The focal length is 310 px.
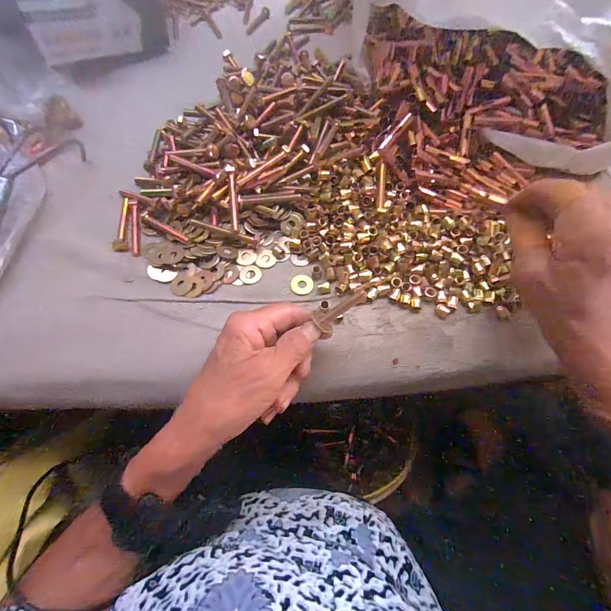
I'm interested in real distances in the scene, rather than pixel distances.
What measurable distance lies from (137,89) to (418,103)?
1.351ft

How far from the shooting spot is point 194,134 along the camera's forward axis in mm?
347

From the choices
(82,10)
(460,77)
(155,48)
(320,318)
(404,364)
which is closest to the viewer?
(320,318)

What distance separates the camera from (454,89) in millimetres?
345

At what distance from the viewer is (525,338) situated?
0.864ft

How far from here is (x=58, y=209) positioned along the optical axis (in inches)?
13.36

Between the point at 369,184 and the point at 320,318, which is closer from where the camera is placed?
the point at 320,318

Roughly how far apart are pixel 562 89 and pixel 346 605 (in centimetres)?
49.6

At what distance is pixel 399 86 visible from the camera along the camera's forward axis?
13.22 inches

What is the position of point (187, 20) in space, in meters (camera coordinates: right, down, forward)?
(-0.191, -0.459, 0.498)

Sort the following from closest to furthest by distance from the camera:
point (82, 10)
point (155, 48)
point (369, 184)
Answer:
point (369, 184) < point (82, 10) < point (155, 48)

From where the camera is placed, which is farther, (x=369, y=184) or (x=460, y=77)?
(x=460, y=77)

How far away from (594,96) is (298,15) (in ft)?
1.410

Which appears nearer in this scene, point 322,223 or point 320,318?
point 320,318

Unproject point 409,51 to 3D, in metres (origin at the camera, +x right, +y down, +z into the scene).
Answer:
(0.119, -0.290, 0.354)

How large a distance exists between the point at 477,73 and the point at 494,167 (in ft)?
0.387

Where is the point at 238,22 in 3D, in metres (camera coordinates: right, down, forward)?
(-0.105, -0.443, 0.484)

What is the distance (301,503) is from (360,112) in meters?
0.396

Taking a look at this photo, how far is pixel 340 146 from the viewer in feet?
1.030

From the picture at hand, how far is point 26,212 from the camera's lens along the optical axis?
0.303m

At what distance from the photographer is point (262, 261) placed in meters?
0.308

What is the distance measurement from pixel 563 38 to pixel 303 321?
27.3 centimetres

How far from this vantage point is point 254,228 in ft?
1.026
